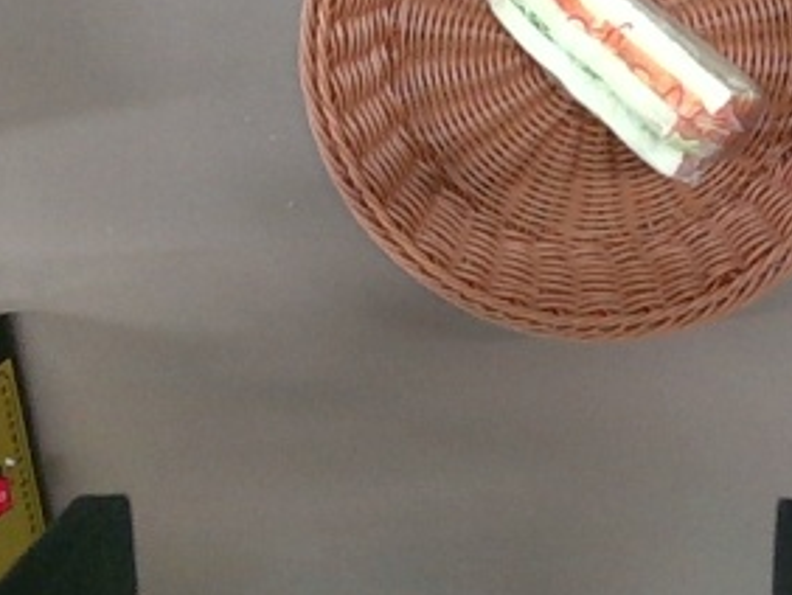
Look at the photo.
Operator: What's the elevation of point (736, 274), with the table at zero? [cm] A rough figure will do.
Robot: 5
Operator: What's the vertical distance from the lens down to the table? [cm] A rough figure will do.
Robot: 58
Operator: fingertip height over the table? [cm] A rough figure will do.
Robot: 44
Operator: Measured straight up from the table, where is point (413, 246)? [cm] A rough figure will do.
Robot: 5
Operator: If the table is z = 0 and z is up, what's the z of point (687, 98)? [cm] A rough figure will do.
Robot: 12
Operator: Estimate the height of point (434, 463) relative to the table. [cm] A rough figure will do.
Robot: 0
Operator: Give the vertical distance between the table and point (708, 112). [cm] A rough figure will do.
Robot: 13
